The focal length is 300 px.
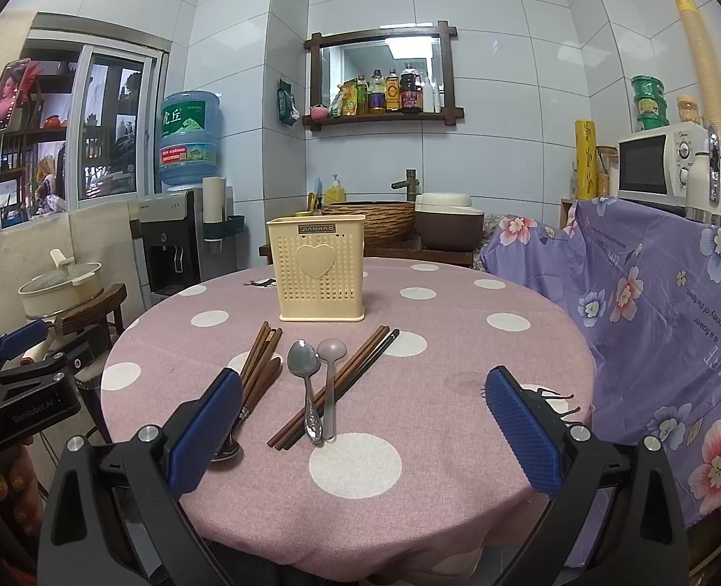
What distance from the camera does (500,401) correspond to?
0.095 m

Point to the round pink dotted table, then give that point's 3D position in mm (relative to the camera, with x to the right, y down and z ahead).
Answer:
[460, 359], at (120, 81, 345)

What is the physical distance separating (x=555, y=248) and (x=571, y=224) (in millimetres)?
282

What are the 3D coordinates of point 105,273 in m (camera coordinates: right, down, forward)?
(-0.985, -0.065, 0.855)

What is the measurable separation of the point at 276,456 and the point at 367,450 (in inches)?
2.88

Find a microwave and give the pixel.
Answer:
(657, 167)

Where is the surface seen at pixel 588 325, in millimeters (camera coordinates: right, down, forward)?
(726, 110, 763)

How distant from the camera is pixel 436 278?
668 mm

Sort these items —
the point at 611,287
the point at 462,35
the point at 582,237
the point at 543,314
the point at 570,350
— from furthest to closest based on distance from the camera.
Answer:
1. the point at 462,35
2. the point at 582,237
3. the point at 611,287
4. the point at 543,314
5. the point at 570,350

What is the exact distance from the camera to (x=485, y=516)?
15.0 cm

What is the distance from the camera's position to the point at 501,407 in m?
0.094

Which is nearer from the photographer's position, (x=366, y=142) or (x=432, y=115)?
(x=432, y=115)

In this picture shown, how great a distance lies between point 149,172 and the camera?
3.385 feet

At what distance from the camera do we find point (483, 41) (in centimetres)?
99.1

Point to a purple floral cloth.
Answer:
(657, 320)

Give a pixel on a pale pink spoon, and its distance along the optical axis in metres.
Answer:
[330, 384], 0.297 metres

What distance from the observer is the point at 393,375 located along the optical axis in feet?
1.061

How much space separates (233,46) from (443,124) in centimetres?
104.7

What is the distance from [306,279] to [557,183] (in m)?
1.336

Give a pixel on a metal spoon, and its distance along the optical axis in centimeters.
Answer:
(306, 384), 29.9 centimeters

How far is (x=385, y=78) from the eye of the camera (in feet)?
3.758

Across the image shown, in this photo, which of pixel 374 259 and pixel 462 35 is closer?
pixel 374 259

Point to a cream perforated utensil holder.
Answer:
(321, 275)
